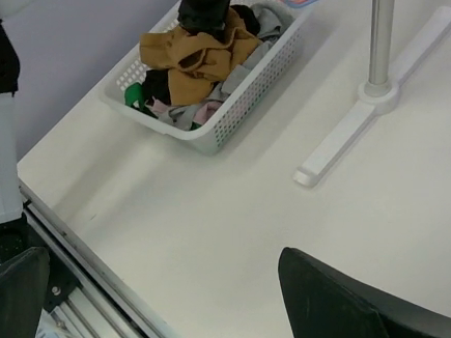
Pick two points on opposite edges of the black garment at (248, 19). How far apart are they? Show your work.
Real span ≈ 5.7 cm
Opposite edges: (238, 4), (259, 34)
Span in pixels = sqrt((259 - 238)^2 + (34 - 4)^2) = 37 px
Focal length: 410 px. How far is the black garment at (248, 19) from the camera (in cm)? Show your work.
Depth = focal length * real span / span in pixels = 410 * 5.7 / 37 = 63.2 cm
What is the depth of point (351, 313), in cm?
9.1
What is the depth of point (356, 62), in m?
0.665
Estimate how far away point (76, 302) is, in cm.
63.7
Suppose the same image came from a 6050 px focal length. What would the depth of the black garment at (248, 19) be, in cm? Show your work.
Depth = focal length * real span / span in pixels = 6050 * 5.7 / 37 = 932.0 cm
